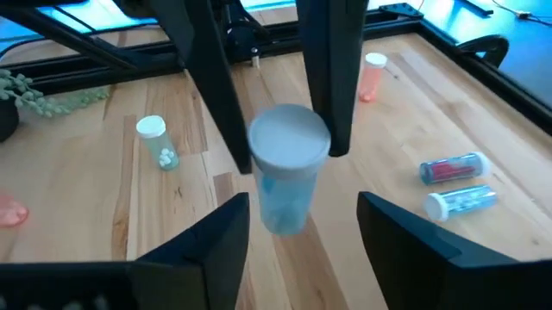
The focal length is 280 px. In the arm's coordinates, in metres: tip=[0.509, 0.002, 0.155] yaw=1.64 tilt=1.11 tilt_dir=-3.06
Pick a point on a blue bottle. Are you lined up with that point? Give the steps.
Blue bottle: pixel (286, 168)
Going straight down, the gripper lands at: (309, 202)
Offset right in the image ≈ -0.009 m
Offset up in the image ≈ -0.007 m, after correcting for the viewing angle (in raw pixels, the point is above the landing spot)
Image right, in the arm's axes = (cos(yaw), sin(yaw)) = (cos(1.64), sin(1.64)) = (-0.069, 0.998)
Image up, in the arm's axes = (-sin(yaw), cos(yaw)) = (-0.998, -0.069)
Move = offset right × image right + offset up × image up = -0.009 × (-0.069, 0.998) + (-0.007) × (-0.998, -0.069) = (0.008, -0.008) m
Goal = tip + move = (0.509, 0.002) + (0.008, -0.008) = (0.517, -0.006) m
Length of the move = √(0.008² + (-0.008)²) = 0.011 m
Lined up (within 0.02 m)? 0.011 < 0.02, so yes
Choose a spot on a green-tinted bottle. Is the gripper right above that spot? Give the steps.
Green-tinted bottle: pixel (155, 141)
Going straight down, the gripper lands at: (309, 202)
Offset right in the image ≈ -0.143 m
Offset up in the image ≈ 0.142 m
Image right, in the arm's axes = (cos(yaw), sin(yaw)) = (cos(1.64), sin(1.64)) = (-0.069, 0.998)
Image up, in the arm's axes = (-sin(yaw), cos(yaw)) = (-0.998, -0.069)
Move = offset right × image right + offset up × image up = -0.143 × (-0.069, 0.998) + 0.142 × (-0.998, -0.069) = (-0.132, -0.153) m
Goal = tip + move = (0.509, 0.002) + (-0.132, -0.153) = (0.377, -0.151) m
Length of the move = √((-0.132)² + (-0.153)²) = 0.202 m
Lined up (within 0.02 m)? 0.202 ≥ 0.02, so no
